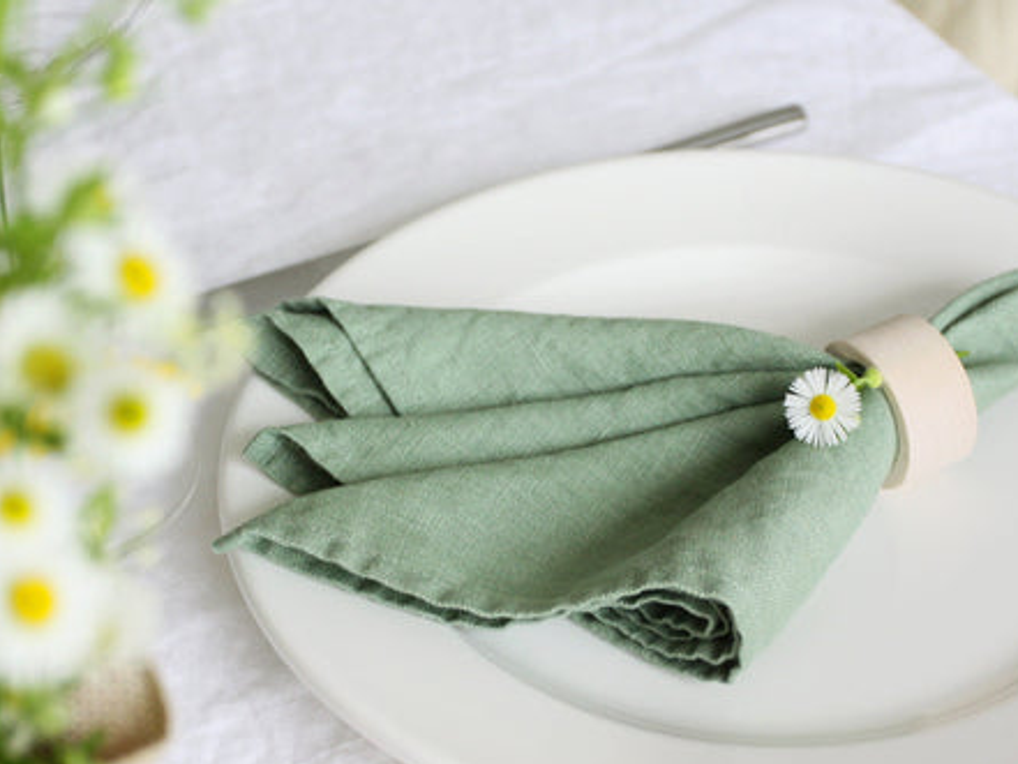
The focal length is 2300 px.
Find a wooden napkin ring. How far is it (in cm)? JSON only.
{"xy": [917, 393], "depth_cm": 55.4}
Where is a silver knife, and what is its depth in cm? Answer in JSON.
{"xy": [331, 261], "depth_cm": 63.8}
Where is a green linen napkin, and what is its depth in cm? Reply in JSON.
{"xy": [582, 465], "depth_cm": 55.0}
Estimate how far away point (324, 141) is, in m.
0.689
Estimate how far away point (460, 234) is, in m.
0.629
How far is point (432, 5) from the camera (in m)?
0.739
